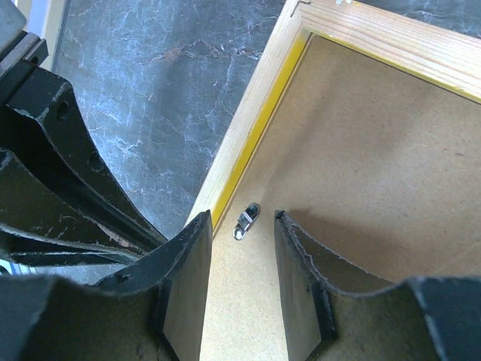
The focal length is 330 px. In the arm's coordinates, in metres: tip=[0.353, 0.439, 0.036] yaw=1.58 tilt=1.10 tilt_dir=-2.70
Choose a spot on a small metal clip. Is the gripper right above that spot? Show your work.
Small metal clip: at (249, 216)
Going straight down, the gripper lands at: (264, 216)
Error right in the picture ≈ -0.009 m
Error up in the picture ≈ 0.000 m
Picture right, in the arm's axes = (cos(yaw), sin(yaw)) = (cos(1.58), sin(1.58)) = (-0.009, 1.000)
Picture up, in the arm's axes = (-sin(yaw), cos(yaw)) = (-1.000, -0.009)
Move = error right × picture right + error up × picture up = -0.009 × (-0.009, 1.000) + 0.000 × (-1.000, -0.009) = (0.000, -0.009) m
Target = tip + move = (0.353, 0.439) + (0.000, -0.009) = (0.353, 0.430) m
Distance to move = √(0.000² + (-0.009)²) = 0.009 m
Lined up (within 0.02 m)? 0.009 < 0.02, so yes
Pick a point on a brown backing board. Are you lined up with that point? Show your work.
Brown backing board: at (406, 173)
Going straight down, the gripper lands at: (264, 216)
Error right in the picture ≈ 0.065 m
Error up in the picture ≈ 0.019 m
Picture right, in the arm's axes = (cos(yaw), sin(yaw)) = (cos(1.58), sin(1.58)) = (-0.009, 1.000)
Picture up, in the arm's axes = (-sin(yaw), cos(yaw)) = (-1.000, -0.009)
Move = error right × picture right + error up × picture up = 0.065 × (-0.009, 1.000) + 0.019 × (-1.000, -0.009) = (-0.020, 0.065) m
Target = tip + move = (0.353, 0.439) + (-0.020, 0.065) = (0.333, 0.504) m
Distance to move = √((-0.020)² + 0.065²) = 0.068 m
Lined up (within 0.02 m)? 0.068 ≥ 0.02, so no
